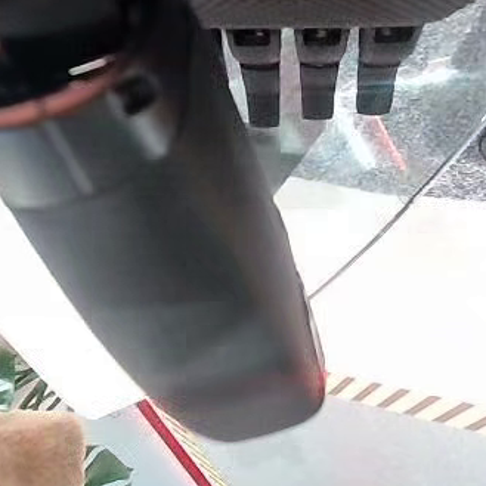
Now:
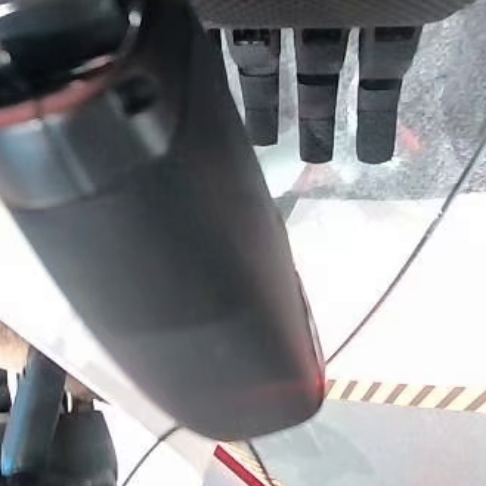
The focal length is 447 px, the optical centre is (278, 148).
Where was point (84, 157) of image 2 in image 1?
on the gripper
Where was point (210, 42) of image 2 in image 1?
on the gripper
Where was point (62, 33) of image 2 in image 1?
on the gripper
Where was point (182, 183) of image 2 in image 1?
on the gripper
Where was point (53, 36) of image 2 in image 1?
on the gripper
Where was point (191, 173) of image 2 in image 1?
on the gripper
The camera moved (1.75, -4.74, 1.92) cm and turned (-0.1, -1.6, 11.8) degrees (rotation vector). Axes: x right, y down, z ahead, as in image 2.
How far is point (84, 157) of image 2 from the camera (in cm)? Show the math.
Same point in image 1: it moves with the camera, so can't triangulate
Depth by eye ≈ 5.2 cm
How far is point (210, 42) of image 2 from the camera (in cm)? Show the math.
Same point in image 1: it moves with the camera, so can't triangulate
Depth by eye ≈ 6.3 cm
